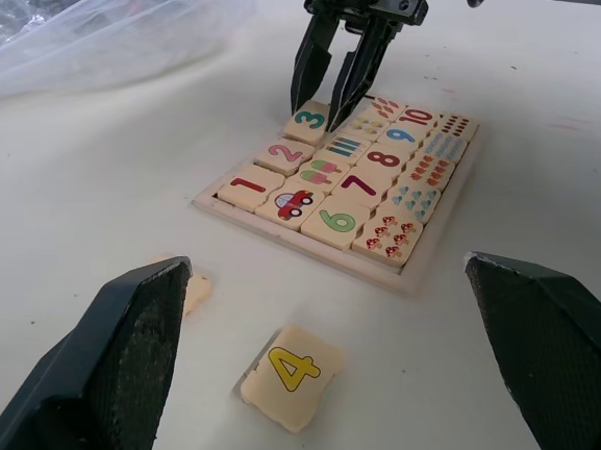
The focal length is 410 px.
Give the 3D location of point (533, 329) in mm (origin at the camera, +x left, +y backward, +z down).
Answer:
(-43, -76, 19)

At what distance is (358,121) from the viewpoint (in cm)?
30.7

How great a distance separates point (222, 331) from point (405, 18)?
0.723 ft

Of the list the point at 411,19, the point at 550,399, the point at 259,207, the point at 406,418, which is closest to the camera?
the point at 550,399

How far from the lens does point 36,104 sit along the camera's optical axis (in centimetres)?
30.9

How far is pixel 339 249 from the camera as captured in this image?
208 millimetres

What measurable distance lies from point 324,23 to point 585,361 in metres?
0.290

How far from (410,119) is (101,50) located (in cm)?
28.6

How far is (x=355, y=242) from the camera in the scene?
0.684 ft

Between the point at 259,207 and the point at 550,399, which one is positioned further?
the point at 259,207

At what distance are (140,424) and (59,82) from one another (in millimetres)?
355

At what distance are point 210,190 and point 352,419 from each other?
148mm

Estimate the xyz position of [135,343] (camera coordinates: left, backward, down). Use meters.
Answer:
(0.028, -0.069, 0.020)

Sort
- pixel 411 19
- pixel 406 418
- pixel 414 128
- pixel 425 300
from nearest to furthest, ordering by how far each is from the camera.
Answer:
pixel 406 418 < pixel 425 300 < pixel 411 19 < pixel 414 128

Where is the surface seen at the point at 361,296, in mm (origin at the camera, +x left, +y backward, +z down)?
(-28, -189, 33)

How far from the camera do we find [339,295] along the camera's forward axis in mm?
188

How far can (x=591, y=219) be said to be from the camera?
0.242 metres

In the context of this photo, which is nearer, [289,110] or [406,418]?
[406,418]

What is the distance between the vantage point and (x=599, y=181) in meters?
0.272

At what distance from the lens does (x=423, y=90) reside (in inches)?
14.72

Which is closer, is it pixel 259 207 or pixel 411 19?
pixel 259 207

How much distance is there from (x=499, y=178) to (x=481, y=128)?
0.218ft

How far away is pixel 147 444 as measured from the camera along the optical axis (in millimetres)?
73
